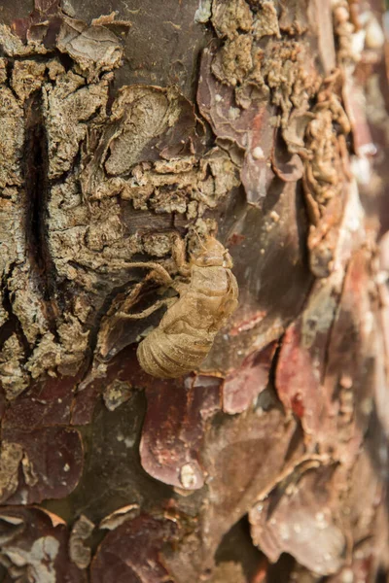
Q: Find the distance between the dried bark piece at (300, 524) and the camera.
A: 19.0 cm
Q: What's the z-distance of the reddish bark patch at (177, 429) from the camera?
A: 16.9 cm
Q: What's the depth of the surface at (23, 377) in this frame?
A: 15.8 cm
